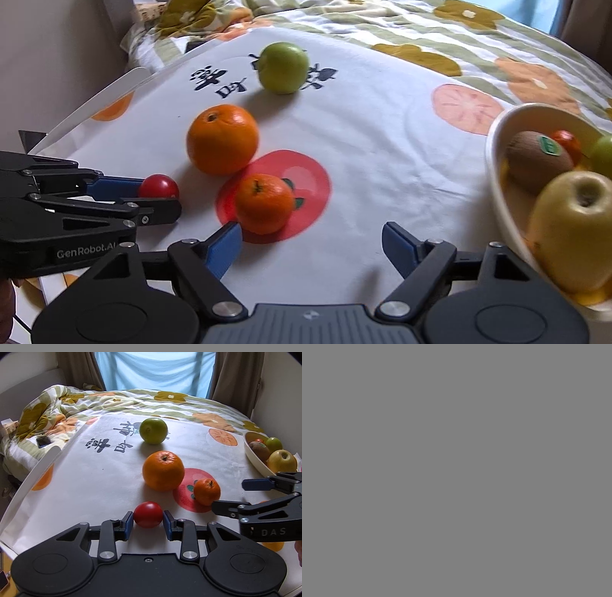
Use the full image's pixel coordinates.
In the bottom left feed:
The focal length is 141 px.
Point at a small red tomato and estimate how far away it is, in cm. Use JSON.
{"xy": [148, 514], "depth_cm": 13.7}
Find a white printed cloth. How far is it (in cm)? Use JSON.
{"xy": [94, 483], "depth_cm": 19.8}
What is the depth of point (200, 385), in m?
1.192
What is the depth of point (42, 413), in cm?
63.5
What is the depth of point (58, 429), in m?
0.672
